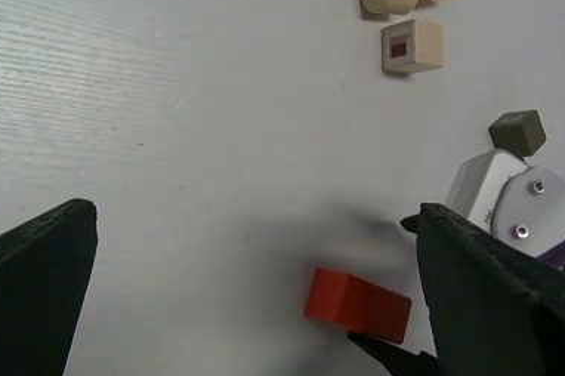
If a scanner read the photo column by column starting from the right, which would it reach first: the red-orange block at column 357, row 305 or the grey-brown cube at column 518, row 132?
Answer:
The grey-brown cube.
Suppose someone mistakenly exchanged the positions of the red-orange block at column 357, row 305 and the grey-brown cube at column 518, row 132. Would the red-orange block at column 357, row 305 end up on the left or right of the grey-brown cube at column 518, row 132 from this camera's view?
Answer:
Right.
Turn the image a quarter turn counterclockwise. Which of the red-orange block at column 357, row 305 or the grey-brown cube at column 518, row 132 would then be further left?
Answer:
The grey-brown cube.
